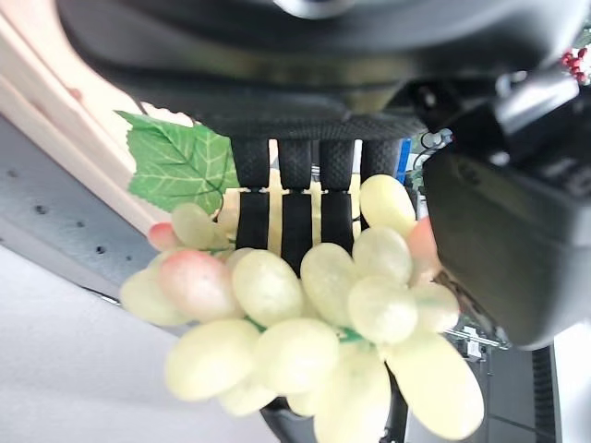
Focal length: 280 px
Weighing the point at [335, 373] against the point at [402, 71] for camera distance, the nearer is the point at [402, 71].
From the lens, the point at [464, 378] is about 3.2 in away.
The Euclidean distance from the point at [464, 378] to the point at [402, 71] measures 3.3 in.
